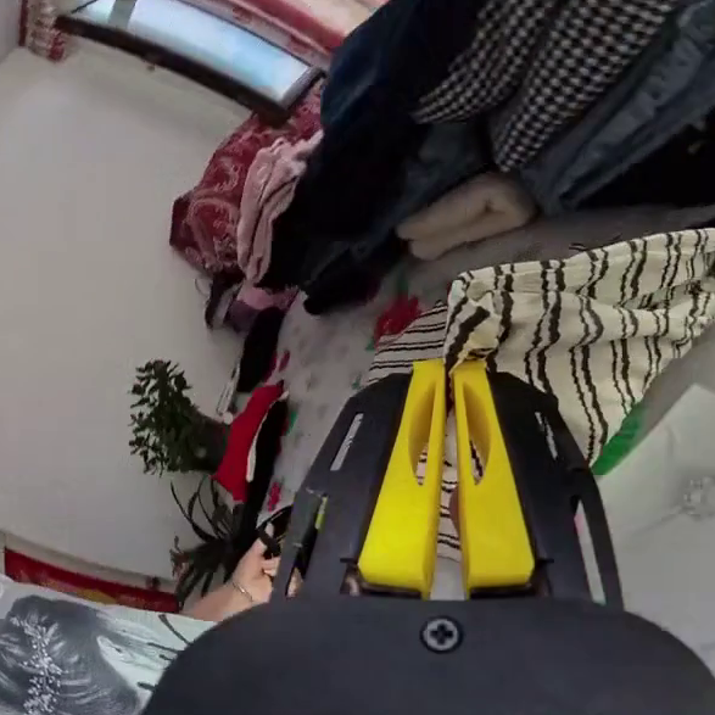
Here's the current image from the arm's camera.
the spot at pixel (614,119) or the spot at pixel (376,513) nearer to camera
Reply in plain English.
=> Out of the spot at pixel (614,119) and the spot at pixel (376,513), closest to the camera is the spot at pixel (376,513).
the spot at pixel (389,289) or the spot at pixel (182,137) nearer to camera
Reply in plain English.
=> Out of the spot at pixel (389,289) and the spot at pixel (182,137), closest to the camera is the spot at pixel (389,289).
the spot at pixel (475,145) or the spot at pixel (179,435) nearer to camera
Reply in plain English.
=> Out of the spot at pixel (475,145) and the spot at pixel (179,435), closest to the camera is the spot at pixel (475,145).
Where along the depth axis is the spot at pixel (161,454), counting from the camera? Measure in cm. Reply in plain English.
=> The image puts the spot at pixel (161,454) at a depth of 109.2 centimeters.
